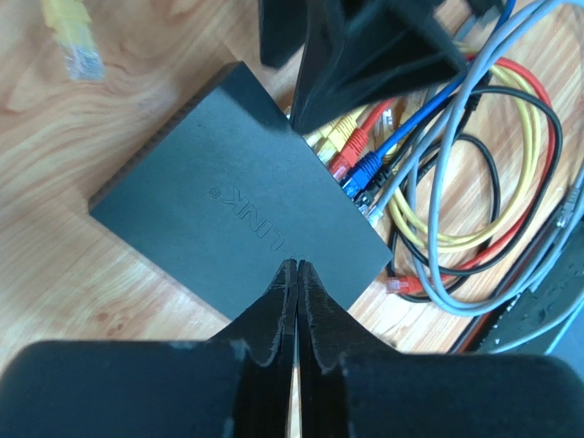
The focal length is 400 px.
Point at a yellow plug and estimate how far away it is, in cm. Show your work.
Location: (81, 47)
Edge pixels: (59, 45), (90, 31)
Apparent size = √((90 - 59)² + (45 - 31)²) = 34 px
True size ≈ 1.2 cm
Distance = focal length × true size / apparent size = 400 × 1.2 / 34 = 14.1 cm
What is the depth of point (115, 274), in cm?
20.9
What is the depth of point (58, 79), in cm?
17.4
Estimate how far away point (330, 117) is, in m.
0.182
